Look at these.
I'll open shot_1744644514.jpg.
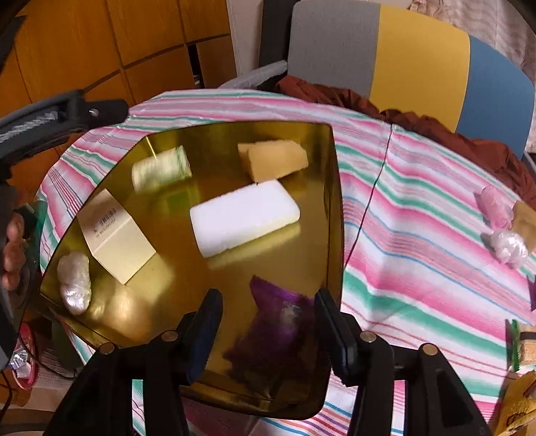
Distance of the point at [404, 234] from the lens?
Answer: 199 mm.
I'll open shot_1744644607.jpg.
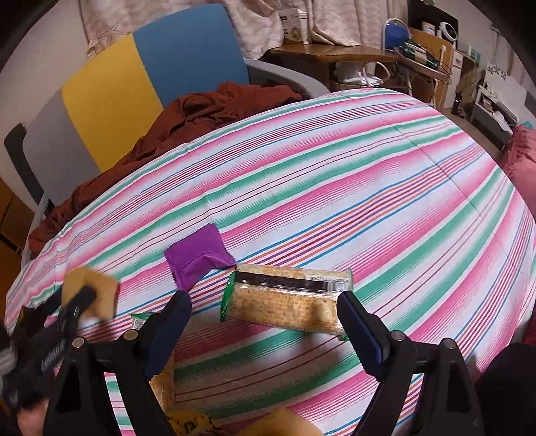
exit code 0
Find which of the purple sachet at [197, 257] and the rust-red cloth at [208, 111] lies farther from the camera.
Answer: The rust-red cloth.
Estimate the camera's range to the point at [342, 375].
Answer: 128 mm.
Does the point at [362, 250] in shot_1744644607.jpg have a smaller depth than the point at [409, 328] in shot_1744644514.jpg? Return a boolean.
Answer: False
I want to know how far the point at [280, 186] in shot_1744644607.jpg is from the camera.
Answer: 242 mm.
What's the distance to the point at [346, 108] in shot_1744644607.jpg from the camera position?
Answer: 317 mm.
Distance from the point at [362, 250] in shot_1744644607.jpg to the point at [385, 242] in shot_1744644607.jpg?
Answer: 28 mm.
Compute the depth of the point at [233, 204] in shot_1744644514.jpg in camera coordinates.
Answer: 210 mm.
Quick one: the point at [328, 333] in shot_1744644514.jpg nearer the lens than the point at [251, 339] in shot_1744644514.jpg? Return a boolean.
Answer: True
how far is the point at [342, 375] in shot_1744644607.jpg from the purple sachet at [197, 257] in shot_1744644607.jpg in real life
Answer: 162 mm.
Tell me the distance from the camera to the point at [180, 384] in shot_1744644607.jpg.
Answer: 142 mm.
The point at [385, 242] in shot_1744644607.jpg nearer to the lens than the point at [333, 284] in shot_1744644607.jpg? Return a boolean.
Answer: False
